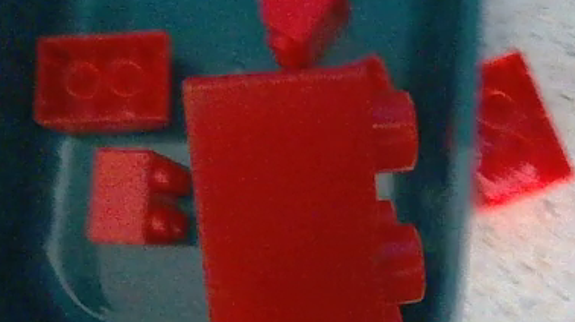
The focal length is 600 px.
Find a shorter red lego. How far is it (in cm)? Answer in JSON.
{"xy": [139, 183], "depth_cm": 19.6}
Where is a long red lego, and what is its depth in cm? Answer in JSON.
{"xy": [312, 263], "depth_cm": 6.3}
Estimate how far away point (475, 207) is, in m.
0.22
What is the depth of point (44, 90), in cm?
21.3
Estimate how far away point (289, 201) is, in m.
0.06
